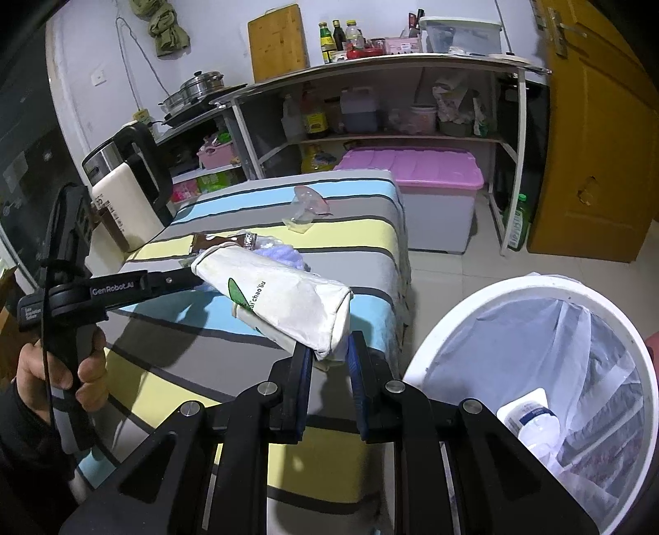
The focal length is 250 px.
The actual distance between point (356, 456) and point (263, 169) is close to 44 in.
The camera is separated from point (433, 83) by 31 in.
From the camera's viewpoint, the closer of point (281, 210) and point (494, 280) is point (281, 210).
Along the camera's viewing axis, point (484, 206) is 42 in out.
Of point (263, 169) and point (527, 219), the shallower in depth is point (527, 219).
